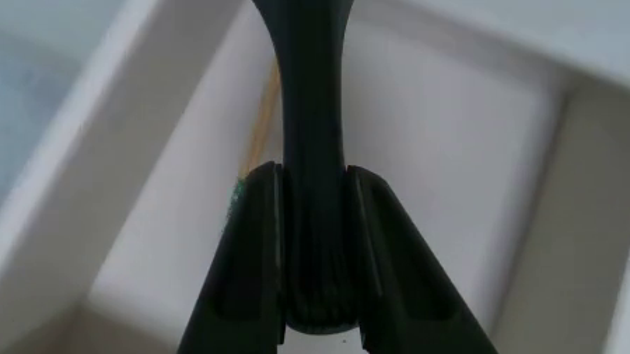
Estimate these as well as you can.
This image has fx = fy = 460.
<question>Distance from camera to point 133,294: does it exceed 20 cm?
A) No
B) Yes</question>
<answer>B) Yes</answer>
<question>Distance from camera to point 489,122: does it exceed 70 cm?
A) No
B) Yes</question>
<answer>A) No</answer>
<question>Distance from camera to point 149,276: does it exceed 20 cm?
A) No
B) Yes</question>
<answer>B) Yes</answer>
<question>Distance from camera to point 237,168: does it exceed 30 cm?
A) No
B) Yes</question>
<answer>B) Yes</answer>
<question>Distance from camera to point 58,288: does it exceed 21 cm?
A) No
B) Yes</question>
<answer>B) Yes</answer>
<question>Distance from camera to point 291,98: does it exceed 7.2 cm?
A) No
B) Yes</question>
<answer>B) Yes</answer>
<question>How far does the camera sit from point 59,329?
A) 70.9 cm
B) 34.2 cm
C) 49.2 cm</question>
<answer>B) 34.2 cm</answer>
